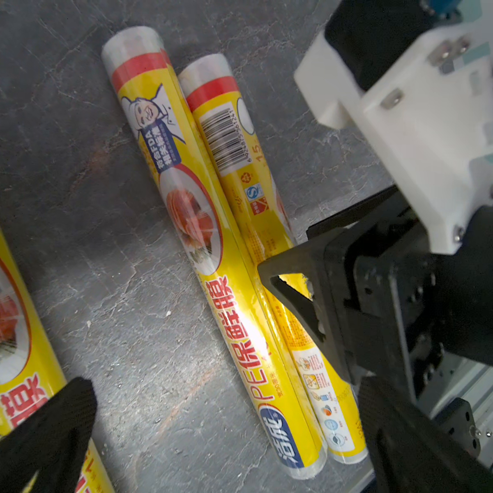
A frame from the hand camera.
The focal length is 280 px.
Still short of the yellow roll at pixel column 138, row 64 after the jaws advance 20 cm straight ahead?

no

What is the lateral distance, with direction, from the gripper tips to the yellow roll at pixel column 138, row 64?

For the yellow roll at pixel column 138, row 64: 0.05 m left.

